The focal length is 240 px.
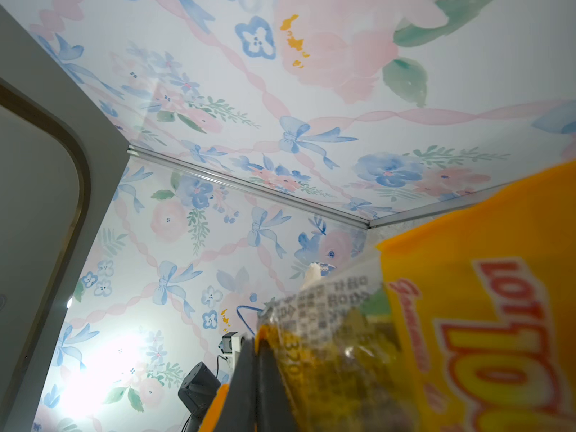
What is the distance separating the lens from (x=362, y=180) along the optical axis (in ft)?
2.125

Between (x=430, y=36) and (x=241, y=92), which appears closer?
(x=430, y=36)

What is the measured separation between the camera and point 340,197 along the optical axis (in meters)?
0.816

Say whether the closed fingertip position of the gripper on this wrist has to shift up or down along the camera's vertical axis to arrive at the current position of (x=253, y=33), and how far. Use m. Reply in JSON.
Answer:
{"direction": "up", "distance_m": 0.277}

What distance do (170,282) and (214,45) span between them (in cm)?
72.6

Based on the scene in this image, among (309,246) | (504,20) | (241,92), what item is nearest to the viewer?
(504,20)

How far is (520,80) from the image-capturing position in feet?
0.989

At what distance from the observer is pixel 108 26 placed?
0.361 m

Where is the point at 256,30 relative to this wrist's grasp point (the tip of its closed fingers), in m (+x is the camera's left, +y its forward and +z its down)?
(0.028, 0.219, -0.276)

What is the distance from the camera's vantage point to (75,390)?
72.0cm

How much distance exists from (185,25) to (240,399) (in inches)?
16.61

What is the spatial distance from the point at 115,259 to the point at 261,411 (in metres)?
0.955

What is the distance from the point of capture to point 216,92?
45.7 centimetres

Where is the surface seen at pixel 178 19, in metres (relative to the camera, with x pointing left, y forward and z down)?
(0.154, 0.321, -0.258)

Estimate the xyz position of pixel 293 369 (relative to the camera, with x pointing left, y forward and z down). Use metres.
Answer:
(-0.001, 0.089, 0.053)

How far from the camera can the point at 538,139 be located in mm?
376

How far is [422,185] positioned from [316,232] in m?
0.435

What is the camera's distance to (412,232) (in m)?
0.100

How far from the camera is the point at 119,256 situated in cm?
79.2

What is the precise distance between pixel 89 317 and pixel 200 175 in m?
0.605

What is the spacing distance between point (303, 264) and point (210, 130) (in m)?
0.557

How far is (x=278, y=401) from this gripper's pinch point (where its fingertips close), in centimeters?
3.3

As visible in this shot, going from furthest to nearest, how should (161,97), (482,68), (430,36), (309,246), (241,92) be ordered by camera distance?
(309,246)
(161,97)
(241,92)
(482,68)
(430,36)

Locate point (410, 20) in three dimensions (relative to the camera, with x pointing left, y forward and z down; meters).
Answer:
(-0.121, 0.265, -0.185)

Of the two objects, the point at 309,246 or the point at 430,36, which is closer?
the point at 430,36

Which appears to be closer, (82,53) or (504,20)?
(504,20)

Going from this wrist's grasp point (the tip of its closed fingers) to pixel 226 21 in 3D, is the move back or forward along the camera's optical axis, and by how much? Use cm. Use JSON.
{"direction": "forward", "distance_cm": 21.6}
